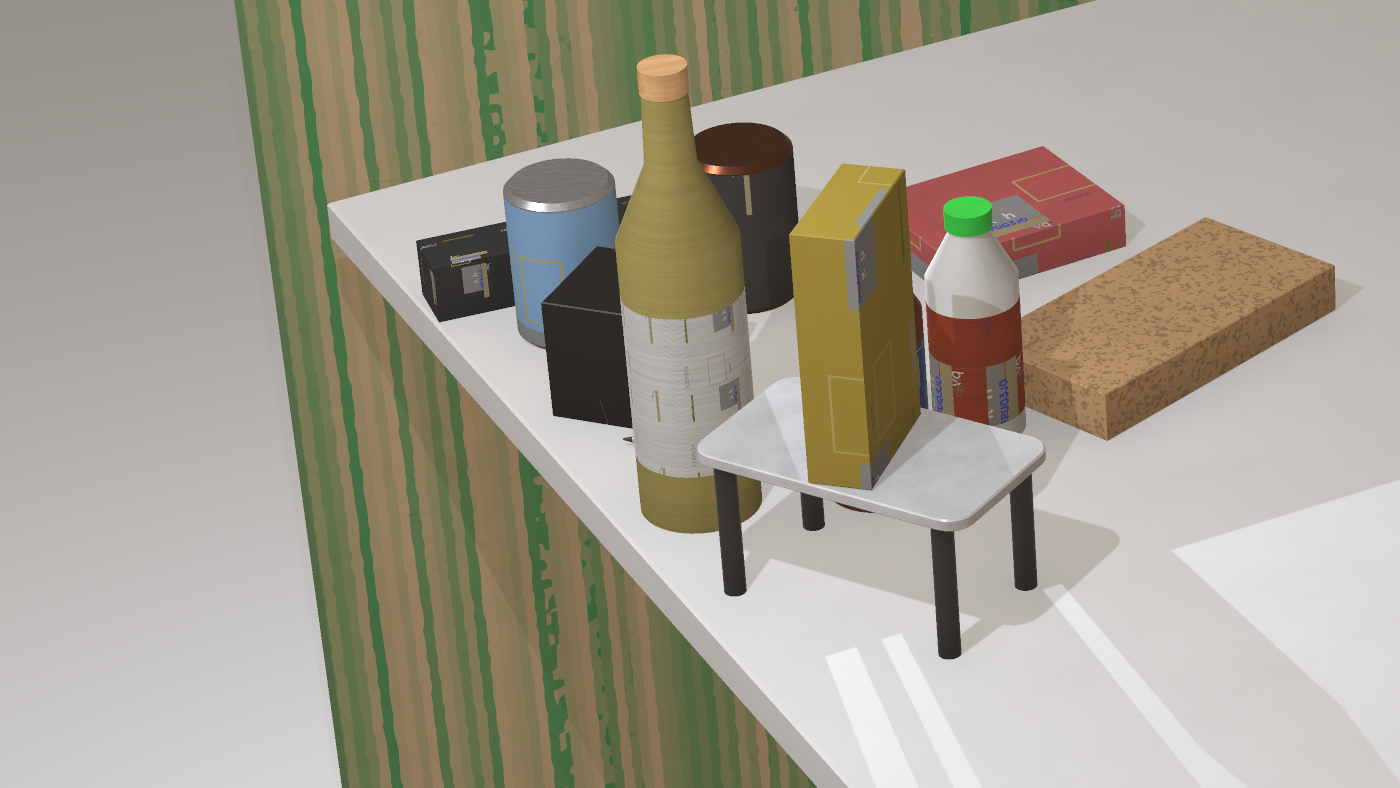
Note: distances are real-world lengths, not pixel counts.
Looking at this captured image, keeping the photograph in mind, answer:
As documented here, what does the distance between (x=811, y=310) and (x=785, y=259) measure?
449 mm

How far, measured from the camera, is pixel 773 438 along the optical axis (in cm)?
286.3

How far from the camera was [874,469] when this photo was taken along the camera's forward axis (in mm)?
2800

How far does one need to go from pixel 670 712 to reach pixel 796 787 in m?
0.15

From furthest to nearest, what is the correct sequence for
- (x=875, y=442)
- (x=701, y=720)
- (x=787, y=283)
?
(x=701, y=720) > (x=787, y=283) > (x=875, y=442)

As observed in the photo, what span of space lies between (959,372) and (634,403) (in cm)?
21.2

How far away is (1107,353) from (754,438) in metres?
0.30

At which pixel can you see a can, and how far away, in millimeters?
(554, 229), 3136 millimeters

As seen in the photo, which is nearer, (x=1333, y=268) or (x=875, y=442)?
(x=875, y=442)

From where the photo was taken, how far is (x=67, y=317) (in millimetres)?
5234

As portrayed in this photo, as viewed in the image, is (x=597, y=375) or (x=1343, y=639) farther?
(x=597, y=375)

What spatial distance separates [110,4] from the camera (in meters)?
5.96

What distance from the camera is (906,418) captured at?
2847 millimetres

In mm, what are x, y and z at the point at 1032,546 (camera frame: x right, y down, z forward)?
(198, 91, 2865)

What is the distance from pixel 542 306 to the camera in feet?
10.07

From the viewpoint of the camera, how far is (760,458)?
9.328 feet

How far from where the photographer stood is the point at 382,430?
363.7 centimetres

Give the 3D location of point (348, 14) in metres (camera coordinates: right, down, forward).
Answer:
(-0.254, -0.274, 3.476)
